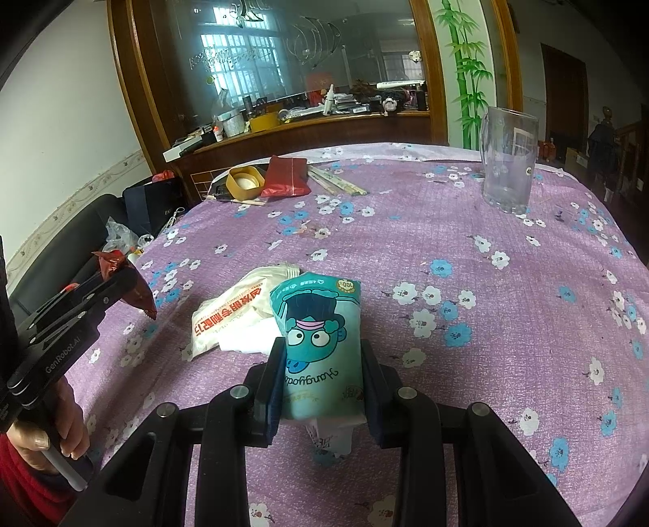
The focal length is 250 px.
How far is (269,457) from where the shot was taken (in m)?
0.133

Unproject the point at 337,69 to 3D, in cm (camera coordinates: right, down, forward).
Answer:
(6.1, -74.3, 64.3)

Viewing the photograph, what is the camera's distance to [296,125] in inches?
26.84

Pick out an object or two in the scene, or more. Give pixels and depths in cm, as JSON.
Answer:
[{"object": "white printed bag", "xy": [235, 312], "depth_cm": 20.6}, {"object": "teal cartoon packet", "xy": [321, 345], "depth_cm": 10.0}]

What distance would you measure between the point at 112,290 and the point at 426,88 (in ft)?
2.722

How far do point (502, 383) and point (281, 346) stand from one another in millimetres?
158

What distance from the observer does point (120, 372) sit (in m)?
0.202

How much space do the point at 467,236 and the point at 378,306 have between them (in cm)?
15.1

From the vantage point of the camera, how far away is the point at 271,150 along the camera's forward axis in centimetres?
77.5

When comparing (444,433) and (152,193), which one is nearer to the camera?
(444,433)

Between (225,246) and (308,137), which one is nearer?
(225,246)

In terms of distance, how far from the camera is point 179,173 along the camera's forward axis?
1.077m

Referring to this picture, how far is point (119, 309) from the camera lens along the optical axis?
11.32 inches

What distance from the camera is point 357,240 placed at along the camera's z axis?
28.6cm

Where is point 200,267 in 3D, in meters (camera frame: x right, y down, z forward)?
(-0.164, -0.018, 0.315)

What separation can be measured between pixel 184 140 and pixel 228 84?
0.345m

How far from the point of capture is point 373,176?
42.0 cm

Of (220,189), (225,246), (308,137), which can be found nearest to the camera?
(225,246)
